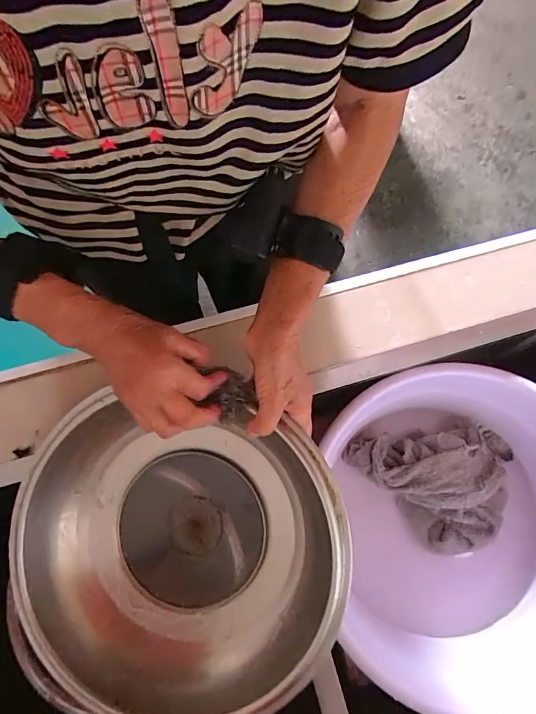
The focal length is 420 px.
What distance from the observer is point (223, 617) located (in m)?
0.427

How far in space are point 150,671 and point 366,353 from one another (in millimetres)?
391

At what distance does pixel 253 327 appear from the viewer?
0.361m

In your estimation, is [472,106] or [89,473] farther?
[472,106]

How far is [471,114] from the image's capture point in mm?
1384

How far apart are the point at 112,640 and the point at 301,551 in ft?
0.663

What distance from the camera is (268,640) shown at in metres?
0.396

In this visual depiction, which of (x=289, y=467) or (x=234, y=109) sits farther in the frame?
(x=289, y=467)

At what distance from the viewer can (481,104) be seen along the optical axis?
1.382 m

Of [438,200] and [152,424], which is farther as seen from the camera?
[438,200]

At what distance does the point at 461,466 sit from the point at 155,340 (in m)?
0.433

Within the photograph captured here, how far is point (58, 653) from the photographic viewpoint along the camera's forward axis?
38.4cm

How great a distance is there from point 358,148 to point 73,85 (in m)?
0.202

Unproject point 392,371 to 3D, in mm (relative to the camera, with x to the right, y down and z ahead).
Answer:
(147, 17, 492)

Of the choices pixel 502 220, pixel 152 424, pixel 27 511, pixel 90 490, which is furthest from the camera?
pixel 502 220

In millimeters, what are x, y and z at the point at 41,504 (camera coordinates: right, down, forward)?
(-226, 148, 416)

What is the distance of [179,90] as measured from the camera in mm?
227

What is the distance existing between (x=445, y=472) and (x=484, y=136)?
1283 mm

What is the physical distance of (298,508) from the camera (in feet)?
1.395

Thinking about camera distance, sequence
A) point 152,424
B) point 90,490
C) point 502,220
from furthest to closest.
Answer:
1. point 502,220
2. point 90,490
3. point 152,424

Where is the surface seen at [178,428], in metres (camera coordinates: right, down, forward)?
(-0.076, 0.061, 0.355)

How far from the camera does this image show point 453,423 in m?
0.595

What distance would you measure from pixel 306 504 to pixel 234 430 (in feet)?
0.337
